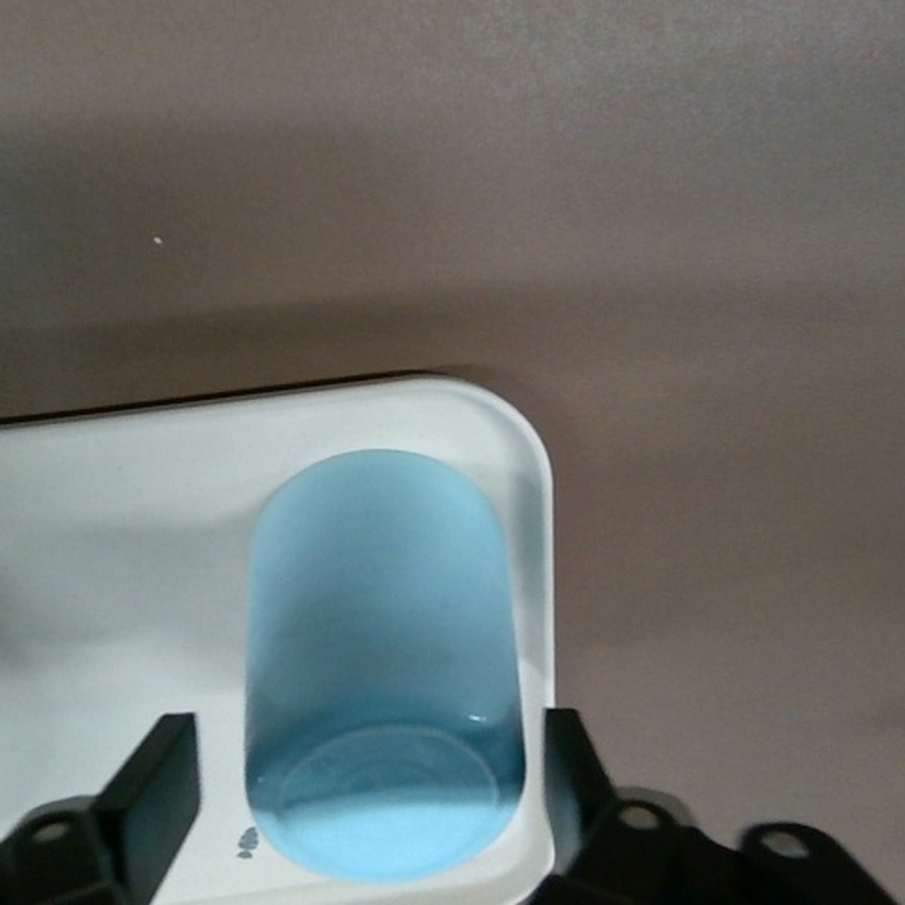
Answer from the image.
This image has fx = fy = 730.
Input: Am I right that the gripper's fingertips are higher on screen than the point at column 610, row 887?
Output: yes
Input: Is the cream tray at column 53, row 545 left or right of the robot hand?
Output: left
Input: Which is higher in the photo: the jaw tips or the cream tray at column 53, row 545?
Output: the cream tray at column 53, row 545
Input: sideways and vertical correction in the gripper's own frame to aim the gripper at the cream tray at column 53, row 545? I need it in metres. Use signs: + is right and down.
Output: -0.092, -0.035
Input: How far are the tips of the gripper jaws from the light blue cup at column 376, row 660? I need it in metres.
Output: 0.036
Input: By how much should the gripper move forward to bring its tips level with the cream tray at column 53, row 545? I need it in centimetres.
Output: 4.3
